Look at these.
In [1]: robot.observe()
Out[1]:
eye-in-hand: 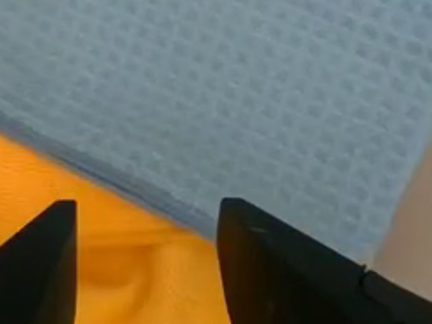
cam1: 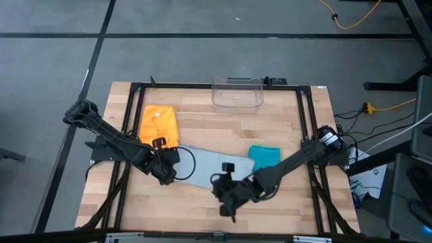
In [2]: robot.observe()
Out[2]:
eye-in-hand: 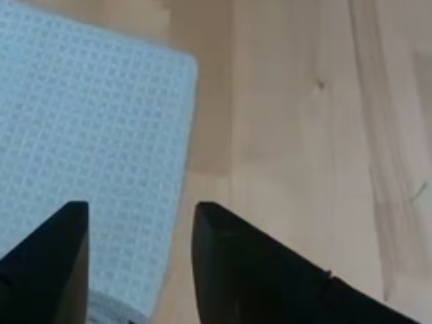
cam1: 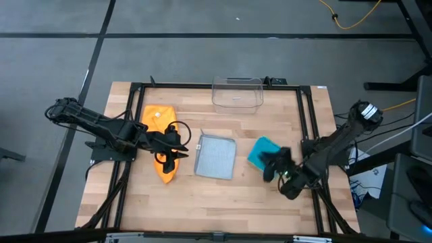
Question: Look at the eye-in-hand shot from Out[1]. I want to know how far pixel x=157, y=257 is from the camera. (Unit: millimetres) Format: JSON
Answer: {"value_mm": 204}

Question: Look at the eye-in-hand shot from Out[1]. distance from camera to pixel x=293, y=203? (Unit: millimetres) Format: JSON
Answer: {"value_mm": 218}

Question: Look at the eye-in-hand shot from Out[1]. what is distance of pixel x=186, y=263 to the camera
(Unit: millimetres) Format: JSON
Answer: {"value_mm": 206}

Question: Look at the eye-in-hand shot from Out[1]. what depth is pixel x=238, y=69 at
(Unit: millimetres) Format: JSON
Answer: {"value_mm": 216}

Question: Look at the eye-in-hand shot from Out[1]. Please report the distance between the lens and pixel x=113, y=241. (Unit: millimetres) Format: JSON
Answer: {"value_mm": 202}

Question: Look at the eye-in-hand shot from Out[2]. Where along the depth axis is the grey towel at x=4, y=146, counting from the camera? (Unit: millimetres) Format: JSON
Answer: {"value_mm": 307}

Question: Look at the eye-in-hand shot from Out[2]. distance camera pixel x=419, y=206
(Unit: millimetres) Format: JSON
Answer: {"value_mm": 396}

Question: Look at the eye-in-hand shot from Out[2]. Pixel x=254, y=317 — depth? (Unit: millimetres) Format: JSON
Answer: {"value_mm": 78}

